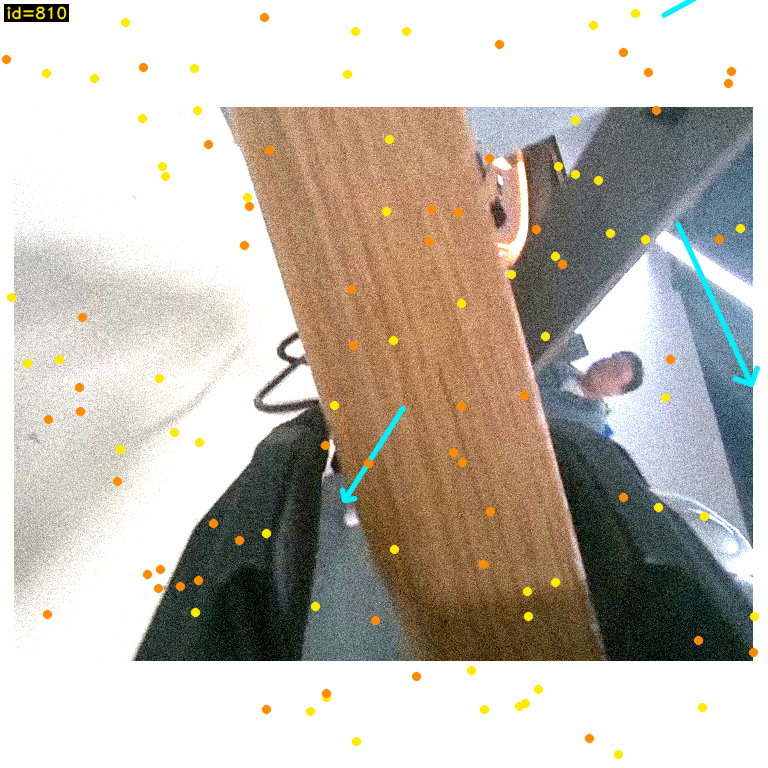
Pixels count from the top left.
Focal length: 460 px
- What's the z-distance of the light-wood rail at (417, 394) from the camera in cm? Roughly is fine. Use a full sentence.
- Relative to the camera, the light-wood rail at (417, 394) sits at a depth of 8 centimetres.
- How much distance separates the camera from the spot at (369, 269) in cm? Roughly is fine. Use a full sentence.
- Looking through the camera, the spot at (369, 269) is about 8 centimetres away.
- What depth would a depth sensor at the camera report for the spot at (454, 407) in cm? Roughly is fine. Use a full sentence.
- The spot at (454, 407) is at a depth of 8 centimetres.
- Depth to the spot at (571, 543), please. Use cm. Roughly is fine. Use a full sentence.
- The picture puts the spot at (571, 543) at a depth of 7 centimetres.
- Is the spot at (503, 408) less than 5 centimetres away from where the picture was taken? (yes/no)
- no
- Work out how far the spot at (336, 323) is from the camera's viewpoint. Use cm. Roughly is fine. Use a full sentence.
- The estimated depth of the spot at (336, 323) from the camera is 8 centimetres.
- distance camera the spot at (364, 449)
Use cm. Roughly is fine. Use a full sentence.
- From the viewpoint of this photo, the spot at (364, 449) is 8 centimetres away.
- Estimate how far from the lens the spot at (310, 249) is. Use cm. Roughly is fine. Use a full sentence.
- From the viewpoint of this photo, the spot at (310, 249) is 8 centimetres away.
